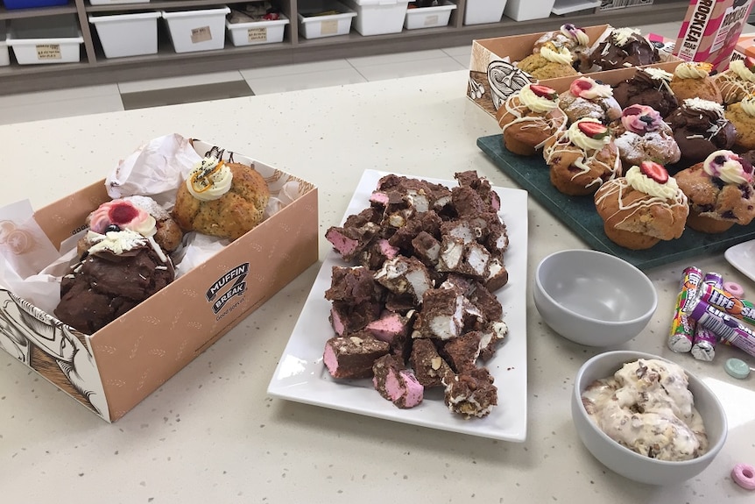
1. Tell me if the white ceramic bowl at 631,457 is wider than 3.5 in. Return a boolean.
True
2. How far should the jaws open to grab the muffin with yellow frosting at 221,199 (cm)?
About 8.9 cm
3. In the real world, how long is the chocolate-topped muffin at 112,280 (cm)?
About 9.6 cm
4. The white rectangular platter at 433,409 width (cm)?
About 21.5 cm
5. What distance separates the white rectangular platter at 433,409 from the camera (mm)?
About 656 mm
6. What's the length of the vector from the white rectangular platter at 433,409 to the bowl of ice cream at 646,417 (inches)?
About 6.3 in
